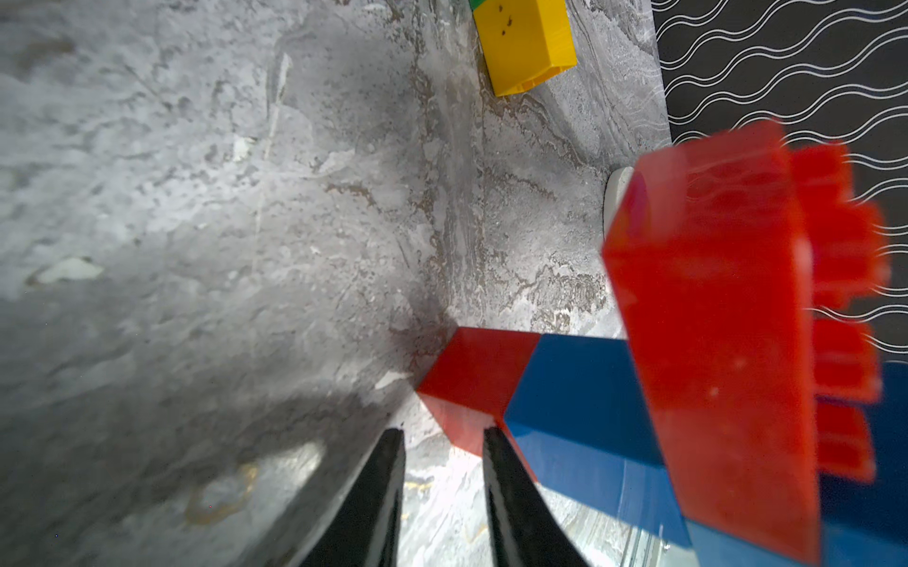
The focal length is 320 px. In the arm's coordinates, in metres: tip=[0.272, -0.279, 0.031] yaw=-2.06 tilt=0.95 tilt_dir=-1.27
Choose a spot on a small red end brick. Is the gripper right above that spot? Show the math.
Small red end brick: pixel (472, 373)
Going straight down, the gripper lands at: (403, 430)
Offset right in the picture ≈ 0.014 m
Offset up in the picture ≈ 0.019 m
Picture right, in the arm's axes = (cos(yaw), sin(yaw)) = (cos(-2.06), sin(-2.06)) = (-0.470, -0.883)
Picture up, in the arm's axes = (-sin(yaw), cos(yaw)) = (0.883, -0.470)
Move = offset right × picture right + offset up × picture up = 0.014 × (-0.470, -0.883) + 0.019 × (0.883, -0.470) = (0.010, -0.021) m
New position = tip + move = (0.272, -0.279) + (0.010, -0.021) = (0.282, -0.300) m
Distance to move = √(0.010² + (-0.021)²) = 0.023 m
Lined up (within 0.02 m)? 0.023 ≥ 0.02, so no
